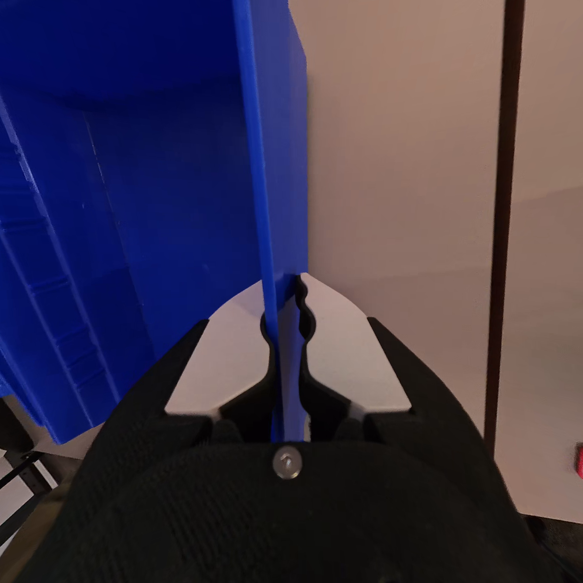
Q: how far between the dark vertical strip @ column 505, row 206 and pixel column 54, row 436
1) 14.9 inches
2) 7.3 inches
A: 1
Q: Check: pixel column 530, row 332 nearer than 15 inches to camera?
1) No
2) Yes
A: 2
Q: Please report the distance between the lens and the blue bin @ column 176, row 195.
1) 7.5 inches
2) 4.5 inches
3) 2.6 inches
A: 1
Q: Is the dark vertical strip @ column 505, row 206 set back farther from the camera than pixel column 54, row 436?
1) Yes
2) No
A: 2
